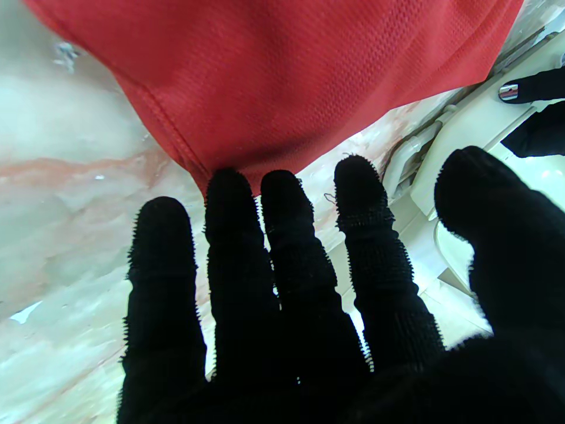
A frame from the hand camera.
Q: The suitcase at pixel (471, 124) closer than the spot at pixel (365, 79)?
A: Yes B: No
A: B
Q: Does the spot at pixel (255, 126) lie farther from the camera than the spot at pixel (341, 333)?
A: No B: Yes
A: B
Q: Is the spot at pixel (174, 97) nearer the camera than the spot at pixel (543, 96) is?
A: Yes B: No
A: A
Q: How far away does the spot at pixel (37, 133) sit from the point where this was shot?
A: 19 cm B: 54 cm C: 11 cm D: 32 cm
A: C
